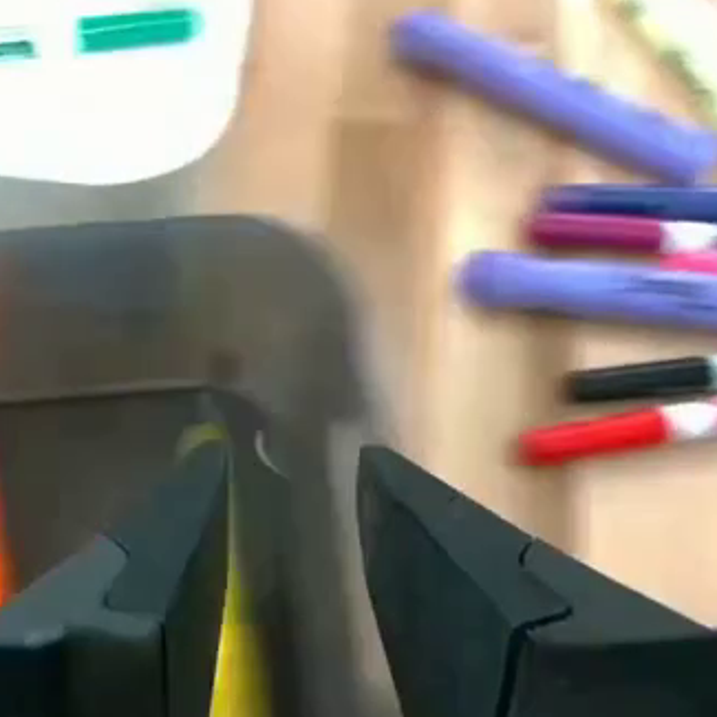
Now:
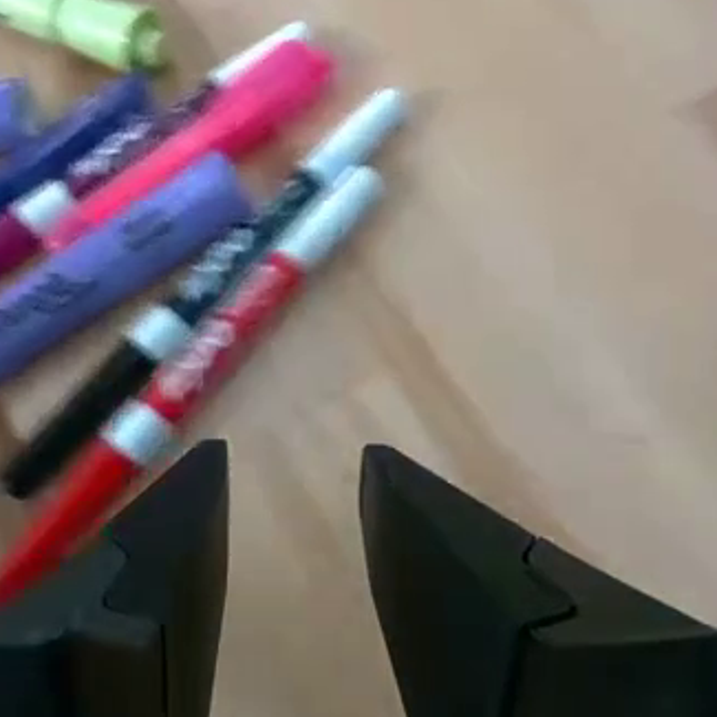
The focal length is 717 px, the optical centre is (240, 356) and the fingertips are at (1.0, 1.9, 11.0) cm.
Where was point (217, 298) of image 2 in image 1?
out of view
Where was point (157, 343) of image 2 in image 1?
out of view
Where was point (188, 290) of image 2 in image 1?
out of view
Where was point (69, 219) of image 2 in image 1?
[704, 256]
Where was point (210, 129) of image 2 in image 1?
out of view
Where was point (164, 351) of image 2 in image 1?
out of view
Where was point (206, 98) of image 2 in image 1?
out of view
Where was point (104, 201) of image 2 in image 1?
out of view
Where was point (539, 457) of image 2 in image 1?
out of view
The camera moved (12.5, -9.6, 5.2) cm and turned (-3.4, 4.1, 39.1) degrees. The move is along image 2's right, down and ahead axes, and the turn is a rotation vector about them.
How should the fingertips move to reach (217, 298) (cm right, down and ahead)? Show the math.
In image 1: out of view, so can't triangulate
Estimated depth ≈ 17.8 cm
Right of the camera = (x − centre x) × depth / focal length = (217 − 240) × 17.8 / 717 = -0.6 cm
Down from the camera = (y − centre y) × depth / focal length = (298 − 356) × 17.8 / 717 = -1.4 cm
From the fingertips = (right, down, depth) − fingertips = (-0.6, -1.4, 17.8) − (1.0, 1.9, 11.0) = (-1.6, -3.3, 6.8) cm
Between the fingers? no
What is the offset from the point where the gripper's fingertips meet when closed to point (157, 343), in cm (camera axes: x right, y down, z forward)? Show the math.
In image 1: out of view, so can't triangulate
Estimated depth ≈ 17.6 cm
Right of the camera = (x − centre x) × depth / focal length = (157 − 240) × 17.6 / 717 = -2.0 cm
Down from the camera = (y − centre y) × depth / focal length = (343 − 356) × 17.6 / 717 = -0.3 cm
From the fingertips = (right, down, depth) − fingertips = (-2.0, -0.3, 17.6) − (1.0, 1.9, 11.0) = (-3.0, -2.2, 6.6) cm
Between the fingers? no
